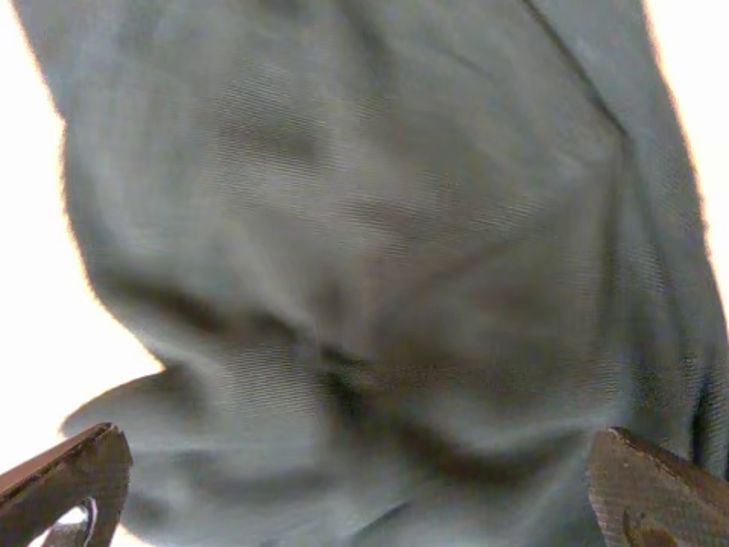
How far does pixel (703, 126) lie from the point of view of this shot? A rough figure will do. 11 centimetres
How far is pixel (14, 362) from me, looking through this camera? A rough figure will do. 27 centimetres
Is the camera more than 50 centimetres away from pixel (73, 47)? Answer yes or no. No
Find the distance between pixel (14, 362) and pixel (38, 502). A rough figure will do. 25 centimetres
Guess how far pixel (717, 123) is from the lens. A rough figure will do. 11 centimetres
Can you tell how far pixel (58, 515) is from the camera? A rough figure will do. 7 centimetres
